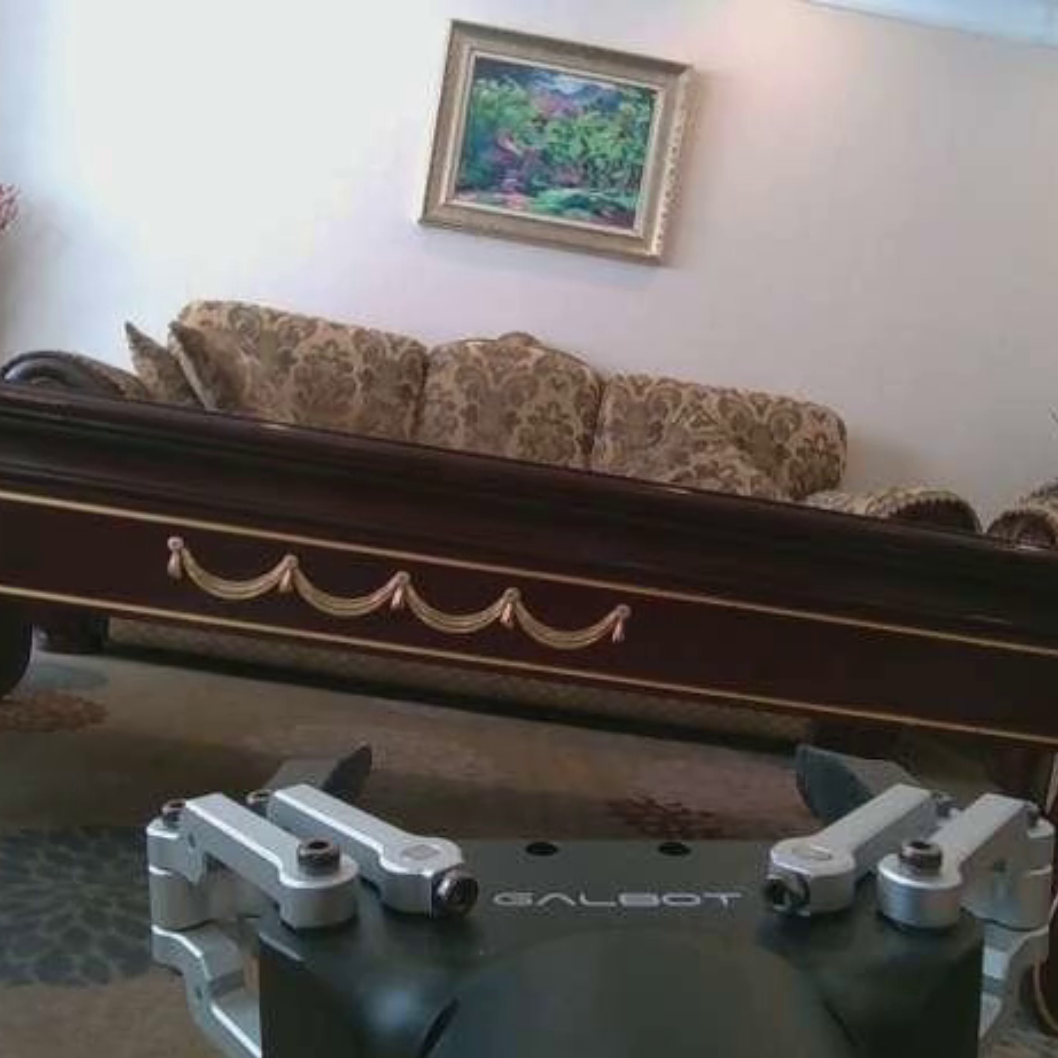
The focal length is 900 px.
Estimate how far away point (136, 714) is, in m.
1.606
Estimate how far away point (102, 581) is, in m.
0.864
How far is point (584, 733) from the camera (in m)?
2.028
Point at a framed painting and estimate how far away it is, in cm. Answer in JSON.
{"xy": [556, 150], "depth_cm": 289.7}
